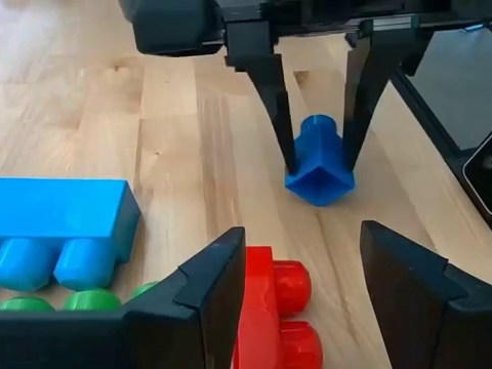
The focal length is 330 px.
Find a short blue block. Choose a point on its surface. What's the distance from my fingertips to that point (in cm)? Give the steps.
Where the fingertips would meet: at (294, 246), depth: about 11.0 cm
Short blue block: at (320, 163), depth: about 19.8 cm
Forward = object depth - fingertip depth = 19.8 - 11.0 = 8.8 cm
Right of the fingertips: about 2.3 cm
Down from the fingertips: about -3.4 cm
Straight-line distance = sqrt(forward^2 + right^2 + down^2) = sqrt(8.8^2 + 2.3^2 + (-3.4)^2) = 9.7 cm
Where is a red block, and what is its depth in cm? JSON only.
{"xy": [277, 300], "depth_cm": 15.7}
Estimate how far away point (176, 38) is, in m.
0.17
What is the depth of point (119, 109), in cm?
27.5
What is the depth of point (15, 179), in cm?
18.7
